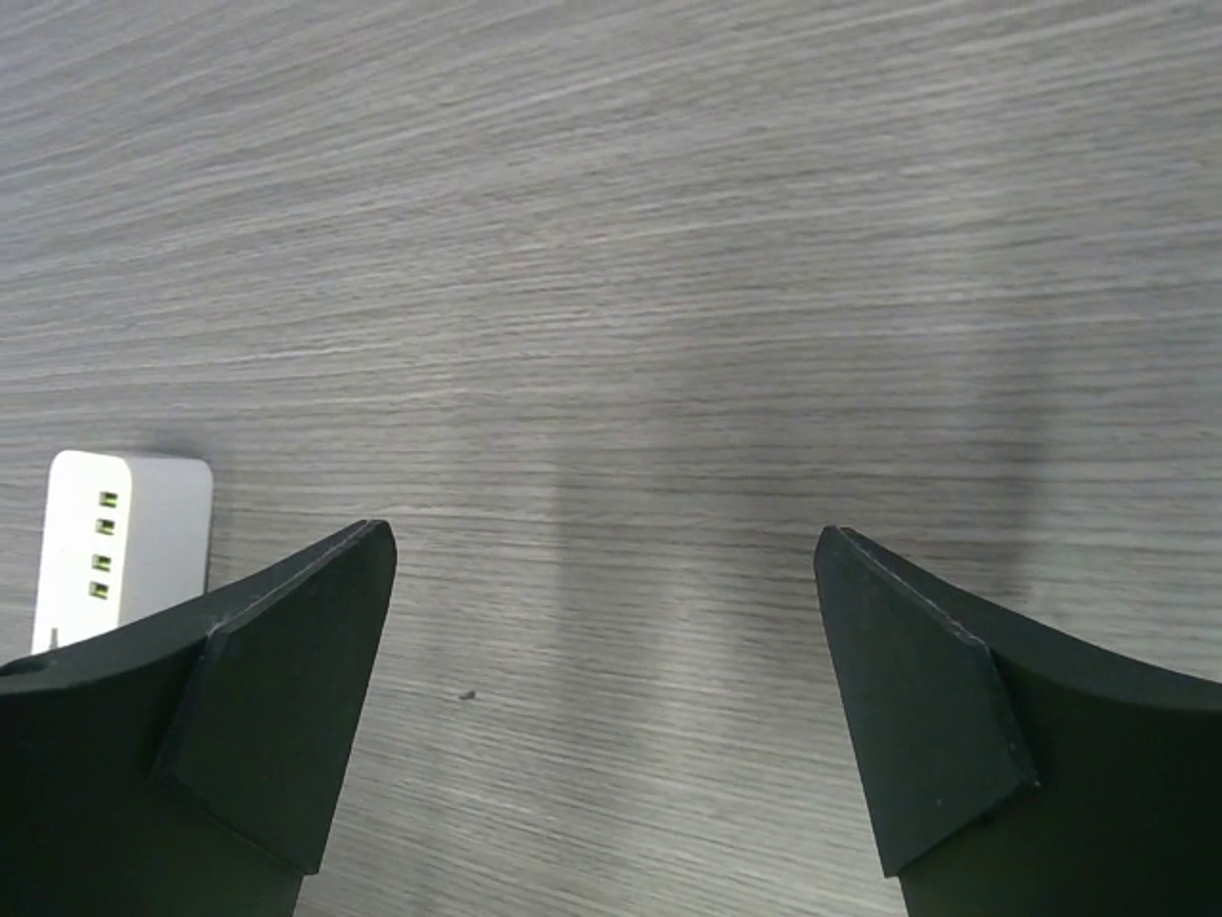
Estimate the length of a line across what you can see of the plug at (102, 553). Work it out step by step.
True size ≈ 5.6 cm
Endpoints: (43, 548), (205, 564)
Apparent size = sqrt((205 - 43)^2 + (564 - 548)^2) = 163 px
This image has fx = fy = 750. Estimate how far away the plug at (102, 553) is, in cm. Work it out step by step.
Depth = focal length * true size / apparent size = 750 * 5.6 / 163 = 25.8 cm
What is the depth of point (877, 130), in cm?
17.1
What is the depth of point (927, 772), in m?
0.098
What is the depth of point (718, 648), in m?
0.185
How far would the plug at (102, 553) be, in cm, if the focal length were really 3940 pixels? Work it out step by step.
Depth = focal length * true size / apparent size = 3940 * 5.6 / 163 = 135.4 cm
